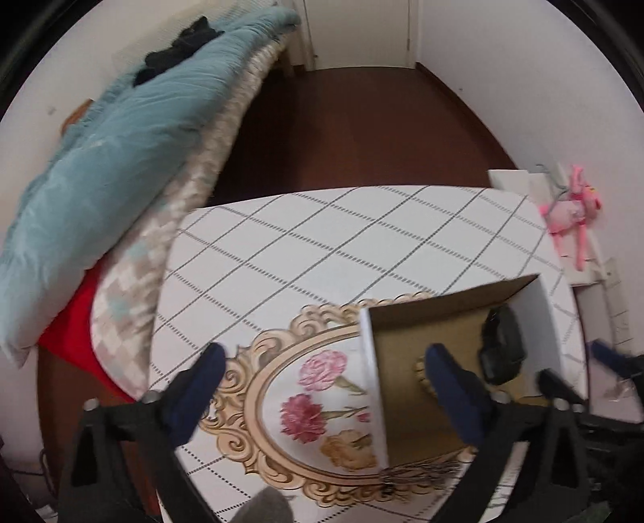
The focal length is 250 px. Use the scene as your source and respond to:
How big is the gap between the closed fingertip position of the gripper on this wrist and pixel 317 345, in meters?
0.099

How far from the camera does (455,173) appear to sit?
0.880m

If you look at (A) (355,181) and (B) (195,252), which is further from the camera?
(A) (355,181)

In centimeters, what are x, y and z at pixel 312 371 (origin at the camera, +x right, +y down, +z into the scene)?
(-1.1, 9.0, 21.5)

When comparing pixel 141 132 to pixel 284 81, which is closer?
pixel 141 132

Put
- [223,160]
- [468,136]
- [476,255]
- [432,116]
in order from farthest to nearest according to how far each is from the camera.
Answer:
[432,116], [468,136], [223,160], [476,255]

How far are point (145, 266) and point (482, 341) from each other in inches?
16.49

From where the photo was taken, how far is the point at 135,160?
0.811 feet

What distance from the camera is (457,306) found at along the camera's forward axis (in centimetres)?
19.3

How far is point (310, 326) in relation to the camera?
0.233 metres

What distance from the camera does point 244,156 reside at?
40.18 inches

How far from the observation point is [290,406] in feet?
0.661

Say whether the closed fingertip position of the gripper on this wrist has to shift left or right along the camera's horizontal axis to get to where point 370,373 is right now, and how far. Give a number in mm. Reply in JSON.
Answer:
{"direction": "right", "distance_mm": 30}

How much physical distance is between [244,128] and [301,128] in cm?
33.8

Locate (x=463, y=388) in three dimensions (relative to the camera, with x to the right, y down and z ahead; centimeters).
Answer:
(4.9, 4.1, 7.1)

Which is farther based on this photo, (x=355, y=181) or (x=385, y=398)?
(x=355, y=181)

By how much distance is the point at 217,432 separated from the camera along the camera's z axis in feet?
0.632

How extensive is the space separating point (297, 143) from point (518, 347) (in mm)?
1130

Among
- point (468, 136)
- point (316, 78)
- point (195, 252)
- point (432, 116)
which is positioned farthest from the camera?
point (316, 78)

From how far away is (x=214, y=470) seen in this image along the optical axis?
0.173 m

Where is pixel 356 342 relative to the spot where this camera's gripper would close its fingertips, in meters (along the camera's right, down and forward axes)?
(0.030, 0.029, 0.091)

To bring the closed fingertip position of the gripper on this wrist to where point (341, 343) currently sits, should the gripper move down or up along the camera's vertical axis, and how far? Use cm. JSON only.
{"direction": "down", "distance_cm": 3.0}

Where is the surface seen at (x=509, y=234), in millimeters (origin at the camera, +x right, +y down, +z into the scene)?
(240, -51, 252)

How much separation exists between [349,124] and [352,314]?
114.0 cm

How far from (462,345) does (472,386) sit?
0.160m

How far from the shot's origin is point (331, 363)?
21.6cm

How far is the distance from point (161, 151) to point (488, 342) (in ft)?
1.585
